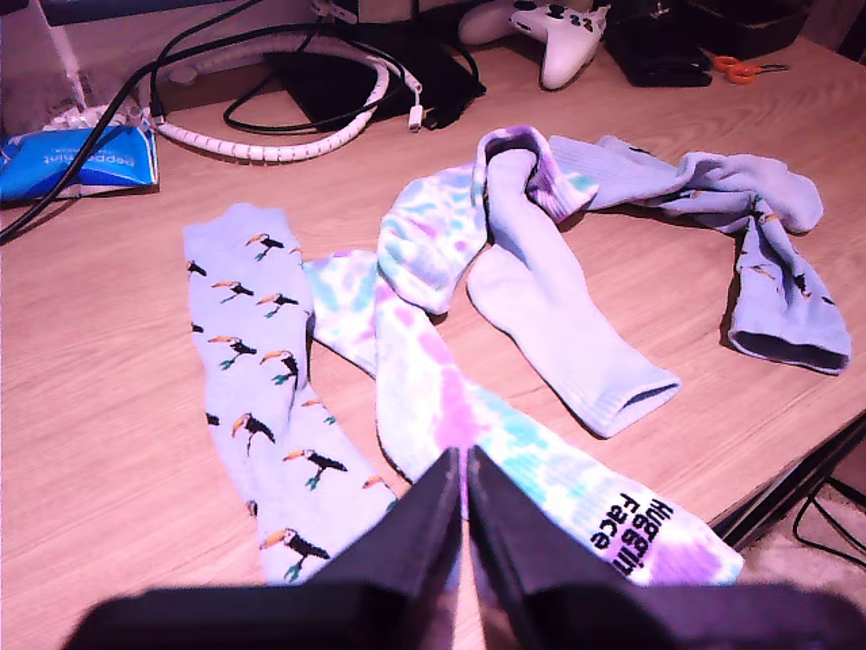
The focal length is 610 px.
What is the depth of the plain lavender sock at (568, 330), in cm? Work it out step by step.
Physical span ≈ 18.1 cm
Edge pixels: (488, 208), (630, 425)
Apparent span = √((630 - 488)² + (425 - 208)²) = 259 px
Depth = focal length · physical span / apparent span = 610 · 18.1 / 259 = 42.6 cm
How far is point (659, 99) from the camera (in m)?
0.631
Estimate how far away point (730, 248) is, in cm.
47.7
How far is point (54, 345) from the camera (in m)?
0.378
